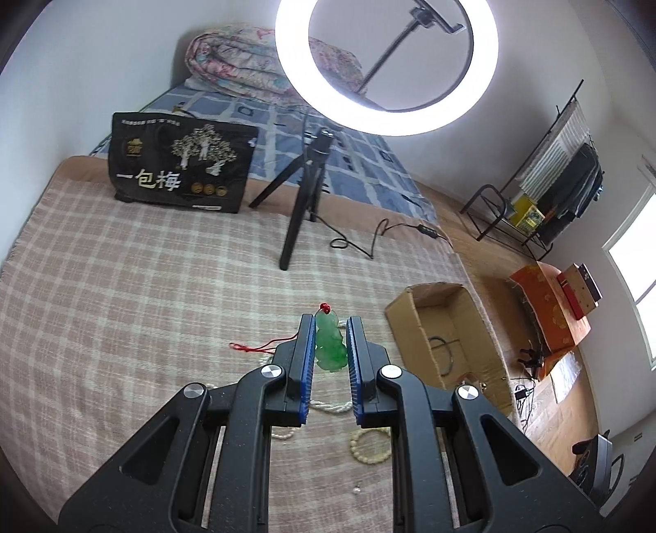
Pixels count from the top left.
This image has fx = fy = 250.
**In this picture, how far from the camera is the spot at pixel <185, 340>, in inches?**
I'd estimate 9.5 inches.

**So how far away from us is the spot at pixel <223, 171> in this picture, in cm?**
Roughly 33.8 centimetres from the viewpoint.

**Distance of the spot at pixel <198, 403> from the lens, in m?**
Maybe 0.061 metres.

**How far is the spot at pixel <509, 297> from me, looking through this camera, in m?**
The depth is 1.402 metres.

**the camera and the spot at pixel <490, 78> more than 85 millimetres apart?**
Yes.

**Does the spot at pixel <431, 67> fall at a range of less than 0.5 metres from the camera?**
No.

